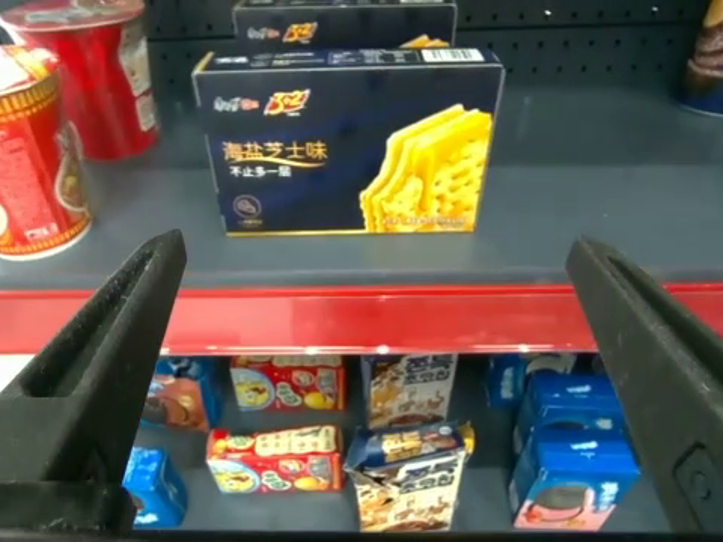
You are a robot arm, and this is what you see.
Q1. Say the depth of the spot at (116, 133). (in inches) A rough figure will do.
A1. 15 inches.

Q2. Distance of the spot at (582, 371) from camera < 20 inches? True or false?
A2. False.

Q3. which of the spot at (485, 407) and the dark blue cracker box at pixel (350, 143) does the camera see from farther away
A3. The spot at (485, 407).

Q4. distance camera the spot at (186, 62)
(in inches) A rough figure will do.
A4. 19 inches.

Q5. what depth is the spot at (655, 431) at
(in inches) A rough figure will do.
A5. 4 inches.

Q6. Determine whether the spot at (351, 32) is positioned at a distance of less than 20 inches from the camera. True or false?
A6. True.

